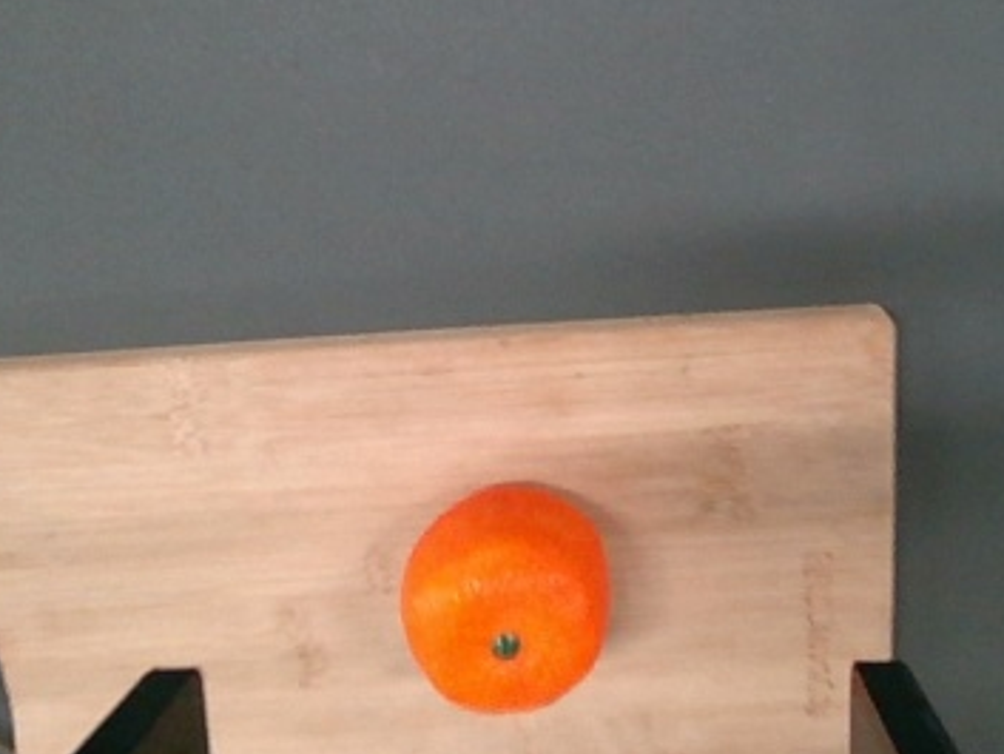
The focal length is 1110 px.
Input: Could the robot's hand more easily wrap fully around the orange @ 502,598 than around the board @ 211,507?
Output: yes
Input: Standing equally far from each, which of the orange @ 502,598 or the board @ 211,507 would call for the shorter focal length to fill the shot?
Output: the board
